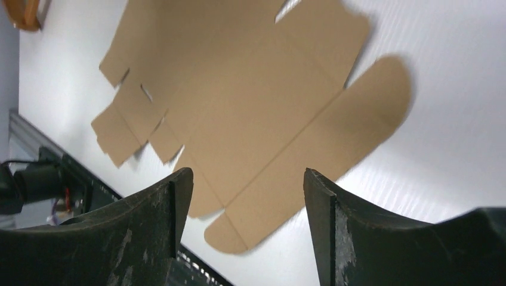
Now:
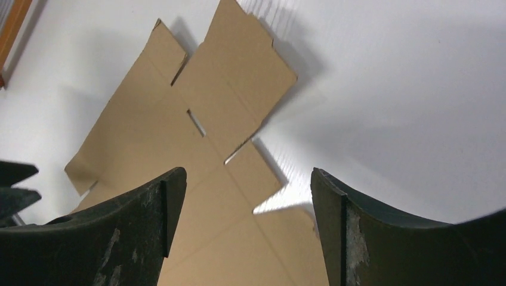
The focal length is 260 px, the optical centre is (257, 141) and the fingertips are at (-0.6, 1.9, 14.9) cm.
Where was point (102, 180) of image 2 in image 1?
[133, 69]
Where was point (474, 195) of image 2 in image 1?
out of view
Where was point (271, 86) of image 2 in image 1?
out of view
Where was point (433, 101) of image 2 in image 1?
out of view
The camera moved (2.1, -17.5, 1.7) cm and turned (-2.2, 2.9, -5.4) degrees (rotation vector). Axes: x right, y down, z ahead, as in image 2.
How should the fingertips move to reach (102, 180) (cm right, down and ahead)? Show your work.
Match in image 1: (133, 69)
Lens distortion: small
Without the rotation = (133, 69) rotated by (2.2, -2.9, 5.4) degrees = (123, 44)
Parallax in y = 44 - 180 = -136 px
Pixels from centre = 44 - 141 = -97 px
Depth = (focal length * move down - pixels from centre * move ahead) / parallax = (260 * (-17.5) - (-97) * 1.7) / (-136) = (-4550 - (-164.9)) / (-136) = -4385.1 / (-136) = 32.2 cm
Right of the camera ≈ -19.5 cm
Down from the camera ≈ 4.8 cm
From the fingertips = (right, down, depth) - fingertips = (-19.5, 4.8, 32.2) - (-0.6, 1.9, 14.9) = (-18.9, 2.9, 17.3) cm
Would the fingertips close on that exact spot? no
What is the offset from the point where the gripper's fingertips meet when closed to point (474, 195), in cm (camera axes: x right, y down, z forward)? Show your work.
Match in image 1: out of view, so can't triangulate
Estimated depth ≈ 14.7 cm
Right of the camera = (x - centre x) * depth / focal length = (474 - 257) * 14.7 / 260 = 12.3 cm
Down from the camera = (y - centre y) * depth / focal length = (195 - 141) * 14.7 / 260 = 3.1 cm
From the fingertips = (right, down, depth) - fingertips = (12.3, 3.1, 14.7) - (-0.6, 1.9, 14.9) = (12.9, 1.2, -0.2) cm
Would the fingertips close on that exact spot? no
